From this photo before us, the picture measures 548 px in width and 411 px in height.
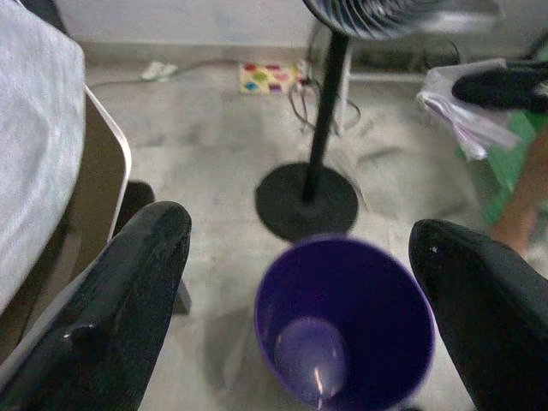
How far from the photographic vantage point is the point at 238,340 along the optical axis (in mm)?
784

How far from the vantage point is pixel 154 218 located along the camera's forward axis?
0.09 meters

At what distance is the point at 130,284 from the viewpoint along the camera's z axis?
0.205 ft

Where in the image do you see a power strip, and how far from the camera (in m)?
(267, 77), 1.312 m

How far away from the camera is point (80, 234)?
0.27 meters

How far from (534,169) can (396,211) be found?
13.34 inches

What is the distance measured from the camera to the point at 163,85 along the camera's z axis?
1236 millimetres

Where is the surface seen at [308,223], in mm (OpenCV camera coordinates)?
(82, 44, 938)

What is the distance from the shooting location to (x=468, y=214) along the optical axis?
103.2 cm

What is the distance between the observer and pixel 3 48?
0.643ft

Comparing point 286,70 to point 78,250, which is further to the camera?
point 286,70

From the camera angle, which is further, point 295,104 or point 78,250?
point 295,104

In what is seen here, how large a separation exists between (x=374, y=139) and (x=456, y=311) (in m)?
1.16

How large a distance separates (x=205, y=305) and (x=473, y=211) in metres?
0.81

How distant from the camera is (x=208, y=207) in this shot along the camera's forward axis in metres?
0.96

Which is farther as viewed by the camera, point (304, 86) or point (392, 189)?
point (304, 86)

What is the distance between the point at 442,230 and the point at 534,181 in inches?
37.08

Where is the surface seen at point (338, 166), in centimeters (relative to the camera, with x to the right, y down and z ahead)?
(18.8, -12.4, 108.6)
